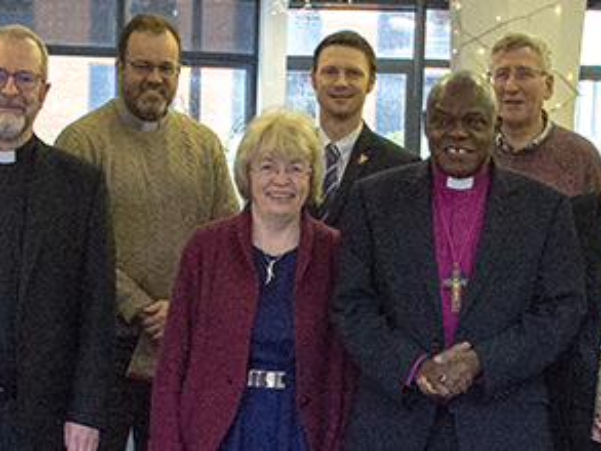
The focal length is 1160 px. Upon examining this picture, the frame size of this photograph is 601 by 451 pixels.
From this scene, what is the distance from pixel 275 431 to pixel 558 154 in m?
1.50

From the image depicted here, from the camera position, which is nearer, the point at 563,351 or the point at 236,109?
the point at 563,351

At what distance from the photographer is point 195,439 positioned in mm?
2743

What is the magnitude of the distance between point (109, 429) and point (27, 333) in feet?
1.37

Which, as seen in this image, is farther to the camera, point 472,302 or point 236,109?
point 236,109

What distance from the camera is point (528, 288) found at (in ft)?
8.84

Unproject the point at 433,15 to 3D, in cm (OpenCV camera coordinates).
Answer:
(128, -202, 1115)

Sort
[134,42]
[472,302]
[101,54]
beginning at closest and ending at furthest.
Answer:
[472,302]
[134,42]
[101,54]

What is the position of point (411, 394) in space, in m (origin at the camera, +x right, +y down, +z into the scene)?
(0.25, 0.39, 2.65)

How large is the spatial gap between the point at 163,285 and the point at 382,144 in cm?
80

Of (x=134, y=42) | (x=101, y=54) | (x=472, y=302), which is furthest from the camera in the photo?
(x=101, y=54)

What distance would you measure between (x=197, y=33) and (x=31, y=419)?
24.5ft

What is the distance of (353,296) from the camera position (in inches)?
105

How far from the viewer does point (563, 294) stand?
2.69 meters

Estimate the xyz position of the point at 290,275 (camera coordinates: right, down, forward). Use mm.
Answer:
(-25, 120, 2752)

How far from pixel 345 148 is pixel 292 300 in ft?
3.24

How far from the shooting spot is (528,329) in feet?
8.65

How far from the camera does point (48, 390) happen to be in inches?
115

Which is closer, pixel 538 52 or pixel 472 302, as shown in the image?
pixel 472 302

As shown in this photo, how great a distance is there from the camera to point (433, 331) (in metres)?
2.65

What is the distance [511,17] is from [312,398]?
4005mm

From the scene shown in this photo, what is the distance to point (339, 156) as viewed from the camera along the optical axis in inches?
141

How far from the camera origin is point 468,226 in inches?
108
